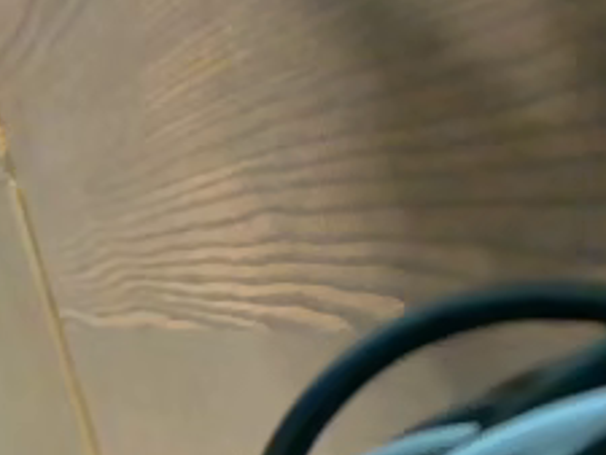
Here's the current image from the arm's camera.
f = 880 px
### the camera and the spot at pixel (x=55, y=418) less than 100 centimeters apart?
yes

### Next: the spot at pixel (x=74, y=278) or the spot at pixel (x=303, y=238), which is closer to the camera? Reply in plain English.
The closer one is the spot at pixel (x=303, y=238).

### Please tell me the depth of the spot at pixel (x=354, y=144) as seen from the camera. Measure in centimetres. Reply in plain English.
Close to 33.1 centimeters.

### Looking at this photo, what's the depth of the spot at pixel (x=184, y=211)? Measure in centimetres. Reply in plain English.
47.8 centimeters or so.

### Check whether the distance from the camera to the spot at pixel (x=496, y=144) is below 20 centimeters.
no

